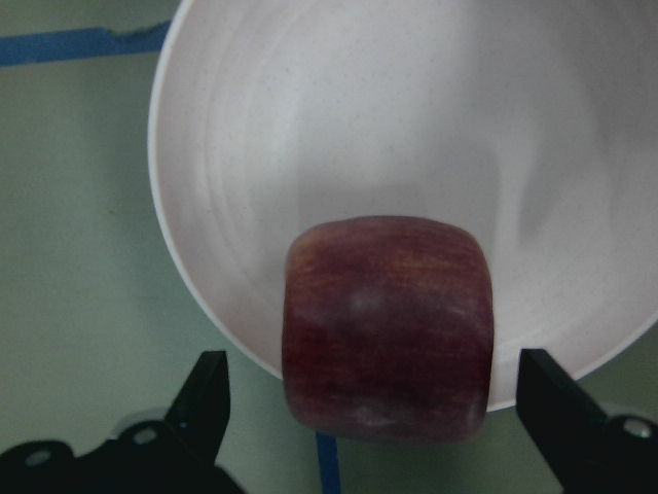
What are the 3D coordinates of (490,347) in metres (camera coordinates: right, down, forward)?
(0.042, 0.028, 0.132)

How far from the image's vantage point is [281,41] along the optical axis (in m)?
0.164

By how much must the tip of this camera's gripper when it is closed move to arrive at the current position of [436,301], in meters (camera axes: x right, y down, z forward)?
(0.015, -0.024, -0.030)

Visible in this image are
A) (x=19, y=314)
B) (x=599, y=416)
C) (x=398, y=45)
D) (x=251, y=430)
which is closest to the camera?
(x=599, y=416)

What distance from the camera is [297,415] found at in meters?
0.145

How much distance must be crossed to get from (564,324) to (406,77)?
11.8 cm

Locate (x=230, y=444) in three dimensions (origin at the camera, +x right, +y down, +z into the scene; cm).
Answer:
(-5.4, 10.1, 24.3)

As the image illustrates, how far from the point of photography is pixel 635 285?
18.4 centimetres

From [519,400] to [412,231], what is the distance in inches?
2.35

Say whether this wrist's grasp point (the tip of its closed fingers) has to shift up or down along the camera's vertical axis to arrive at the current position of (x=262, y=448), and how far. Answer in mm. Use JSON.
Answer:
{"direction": "down", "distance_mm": 64}

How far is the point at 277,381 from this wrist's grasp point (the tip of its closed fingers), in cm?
8.4

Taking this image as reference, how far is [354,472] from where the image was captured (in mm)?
250

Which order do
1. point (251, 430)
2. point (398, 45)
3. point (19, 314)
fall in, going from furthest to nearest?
point (251, 430), point (19, 314), point (398, 45)

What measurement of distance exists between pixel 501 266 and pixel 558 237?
0.082 ft

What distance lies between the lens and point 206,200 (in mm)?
178

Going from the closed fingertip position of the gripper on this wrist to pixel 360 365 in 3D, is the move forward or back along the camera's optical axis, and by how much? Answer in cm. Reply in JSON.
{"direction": "back", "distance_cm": 2.9}

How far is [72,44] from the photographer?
0.565 feet

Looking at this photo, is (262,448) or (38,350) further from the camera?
(262,448)

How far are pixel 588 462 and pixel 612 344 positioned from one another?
12.4 cm

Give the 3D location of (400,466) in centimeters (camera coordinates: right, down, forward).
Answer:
(3.2, 11.4, 24.8)

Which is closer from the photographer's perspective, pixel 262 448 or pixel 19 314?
pixel 19 314

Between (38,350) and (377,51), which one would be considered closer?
(377,51)

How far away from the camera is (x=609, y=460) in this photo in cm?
9.0

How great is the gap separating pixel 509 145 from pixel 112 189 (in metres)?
0.156

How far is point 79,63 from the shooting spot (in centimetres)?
17.5

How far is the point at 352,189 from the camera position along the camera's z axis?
187 mm

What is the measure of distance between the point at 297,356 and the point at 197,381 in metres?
0.027
